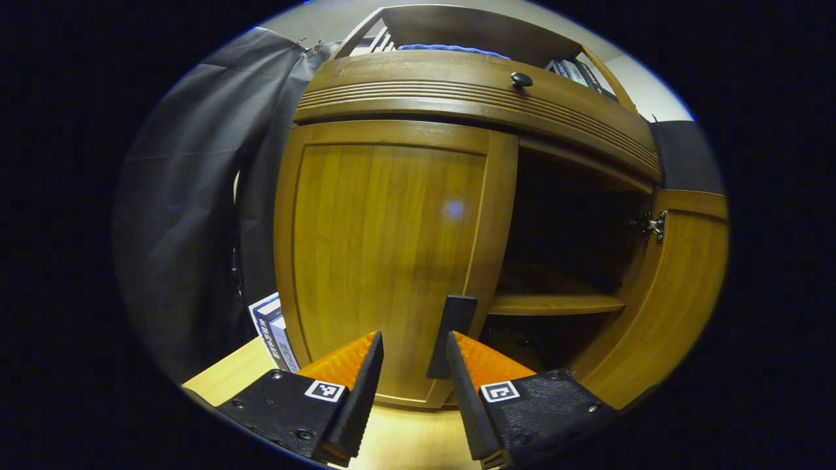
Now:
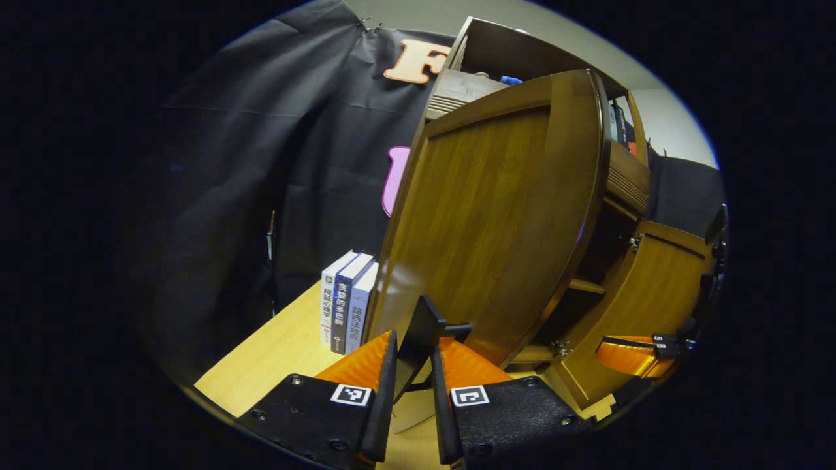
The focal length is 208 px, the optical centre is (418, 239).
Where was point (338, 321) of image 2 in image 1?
[276, 355]
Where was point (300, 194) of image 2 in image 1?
[254, 227]
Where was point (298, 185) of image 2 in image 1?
[251, 218]
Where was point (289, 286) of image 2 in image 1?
hidden
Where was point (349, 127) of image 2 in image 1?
hidden
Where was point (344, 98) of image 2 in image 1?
[285, 122]
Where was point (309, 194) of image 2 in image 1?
[263, 226]
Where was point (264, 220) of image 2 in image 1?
[226, 256]
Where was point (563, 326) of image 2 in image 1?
[570, 352]
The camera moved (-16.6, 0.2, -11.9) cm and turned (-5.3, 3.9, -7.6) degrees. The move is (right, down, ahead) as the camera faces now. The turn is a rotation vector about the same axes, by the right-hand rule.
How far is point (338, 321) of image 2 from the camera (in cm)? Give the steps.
Same point in image 1: (276, 355)
Lens distortion: too large to triangulate
Depth by eye ≈ 40.8 cm
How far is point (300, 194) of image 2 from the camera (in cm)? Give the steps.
Same point in image 1: (254, 227)
Lens distortion: too large to triangulate
Depth by eye ≈ 59.2 cm
